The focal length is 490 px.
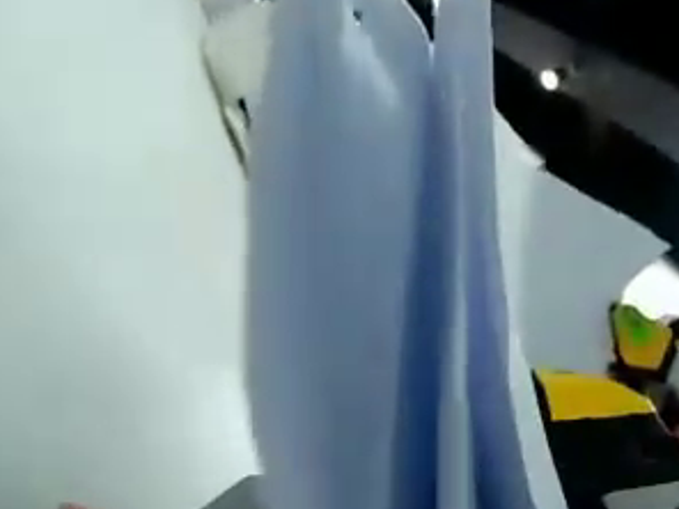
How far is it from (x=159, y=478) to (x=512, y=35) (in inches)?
154.47

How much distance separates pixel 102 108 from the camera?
22.8 cm

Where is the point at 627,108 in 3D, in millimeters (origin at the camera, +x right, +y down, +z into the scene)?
(1787, -878, 2538)

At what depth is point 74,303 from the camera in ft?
0.475

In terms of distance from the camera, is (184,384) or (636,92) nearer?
(184,384)

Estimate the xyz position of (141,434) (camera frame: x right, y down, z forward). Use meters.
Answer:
(-0.070, 0.063, 0.148)

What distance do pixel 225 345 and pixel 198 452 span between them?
0.118 meters

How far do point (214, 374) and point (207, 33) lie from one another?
71.0 cm

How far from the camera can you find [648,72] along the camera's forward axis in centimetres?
222.5

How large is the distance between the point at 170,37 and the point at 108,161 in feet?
1.113

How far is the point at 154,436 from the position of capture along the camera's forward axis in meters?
0.156

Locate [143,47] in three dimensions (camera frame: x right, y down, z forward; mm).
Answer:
(-170, -154, 349)

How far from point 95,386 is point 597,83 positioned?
3.317 metres

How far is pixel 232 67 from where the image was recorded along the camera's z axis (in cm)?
75.0

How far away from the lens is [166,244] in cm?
26.8

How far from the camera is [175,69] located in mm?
464

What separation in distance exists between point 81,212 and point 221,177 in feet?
1.198

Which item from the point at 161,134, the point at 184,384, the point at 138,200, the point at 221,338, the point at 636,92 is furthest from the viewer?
the point at 636,92

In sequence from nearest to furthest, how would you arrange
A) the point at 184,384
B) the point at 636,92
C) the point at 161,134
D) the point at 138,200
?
the point at 184,384, the point at 138,200, the point at 161,134, the point at 636,92

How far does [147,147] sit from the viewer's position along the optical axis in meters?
0.293

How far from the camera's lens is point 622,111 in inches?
102.13

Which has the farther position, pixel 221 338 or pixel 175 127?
pixel 175 127

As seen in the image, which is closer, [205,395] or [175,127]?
[205,395]
